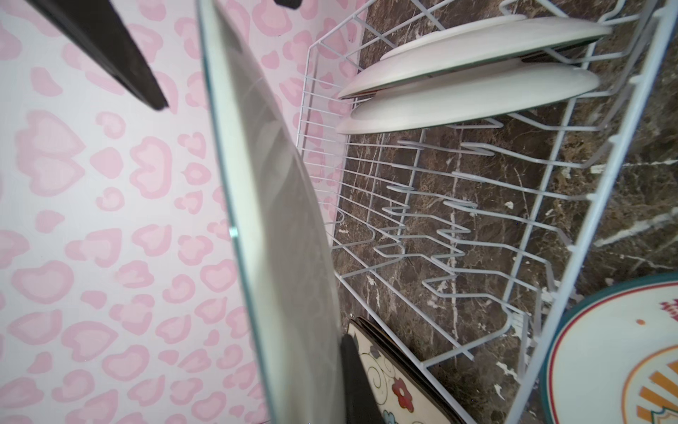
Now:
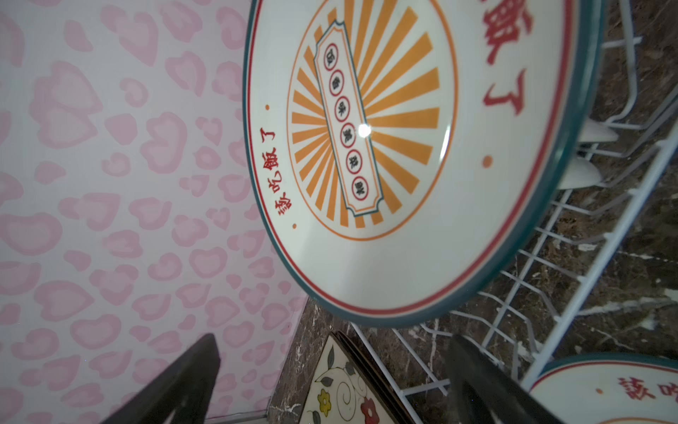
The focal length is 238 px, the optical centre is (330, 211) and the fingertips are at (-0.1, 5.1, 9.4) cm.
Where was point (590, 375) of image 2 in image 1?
[628, 306]
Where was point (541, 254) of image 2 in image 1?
[550, 188]
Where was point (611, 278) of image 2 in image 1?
[634, 196]
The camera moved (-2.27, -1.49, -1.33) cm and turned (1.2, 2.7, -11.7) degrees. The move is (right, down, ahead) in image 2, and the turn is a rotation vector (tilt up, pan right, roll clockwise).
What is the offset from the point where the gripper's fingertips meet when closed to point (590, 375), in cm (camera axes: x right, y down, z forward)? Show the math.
Match in image 1: (628, 306)
Lens distortion: small, but non-square pixels can throw off triangulation
Estimated depth ≈ 18.5 cm
Right of the camera ≈ 20.4 cm
Down from the camera ≈ 11.9 cm
Offset = (right, down, depth) − fingertips = (20.4, 11.9, 18.5) − (-0.1, 5.1, 9.4) = (20.5, 6.8, 9.1) cm
Between the fingers? no
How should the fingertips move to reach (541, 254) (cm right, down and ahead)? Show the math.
Match in image 1: (550, 188)
Lens distortion: small, but non-square pixels can throw off triangulation
Estimated depth ≈ 24.1 cm
Right of the camera ≈ 21.5 cm
Down from the camera ≈ 4.1 cm
Offset = (right, down, depth) − fingertips = (21.5, 4.1, 24.1) − (-0.1, 5.1, 9.4) = (21.6, -1.0, 14.7) cm
Between the fingers? no
